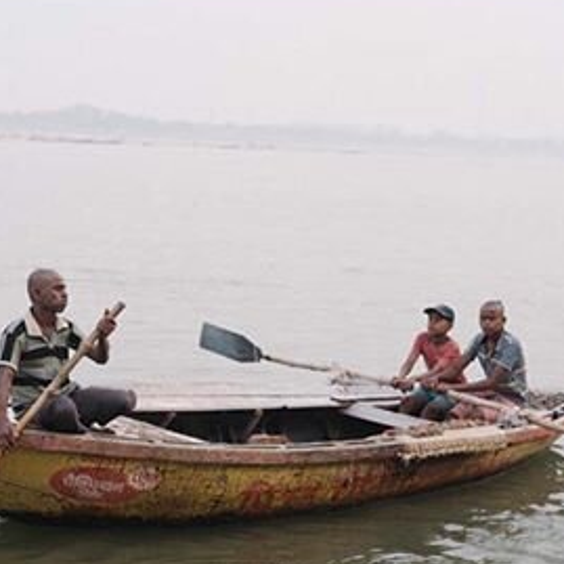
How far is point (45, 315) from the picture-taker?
275 inches

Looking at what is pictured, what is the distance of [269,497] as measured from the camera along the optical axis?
25.2 ft

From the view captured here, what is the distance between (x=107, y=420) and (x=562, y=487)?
11.5 ft

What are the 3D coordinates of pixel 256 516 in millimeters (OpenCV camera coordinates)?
(-136, 1281, 7781)

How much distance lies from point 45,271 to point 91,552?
1453 millimetres

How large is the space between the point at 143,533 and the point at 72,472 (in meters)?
0.69

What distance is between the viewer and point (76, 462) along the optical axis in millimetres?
6928

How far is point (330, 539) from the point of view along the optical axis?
25.4 ft

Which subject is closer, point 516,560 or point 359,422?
point 516,560

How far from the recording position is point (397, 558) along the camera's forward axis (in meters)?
7.57

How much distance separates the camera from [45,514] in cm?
718

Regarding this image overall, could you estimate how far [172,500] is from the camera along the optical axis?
7351 millimetres

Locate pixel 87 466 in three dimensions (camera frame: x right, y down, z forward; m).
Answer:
(-0.96, 0.90, 6.97)

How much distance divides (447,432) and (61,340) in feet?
8.75

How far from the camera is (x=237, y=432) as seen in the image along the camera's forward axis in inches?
348

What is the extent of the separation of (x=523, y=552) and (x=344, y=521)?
100 cm

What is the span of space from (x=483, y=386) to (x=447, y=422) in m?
0.42

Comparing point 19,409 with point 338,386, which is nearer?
point 19,409

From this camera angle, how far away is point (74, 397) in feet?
23.5

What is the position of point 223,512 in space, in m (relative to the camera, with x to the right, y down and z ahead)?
(-0.31, 1.23, 7.61)
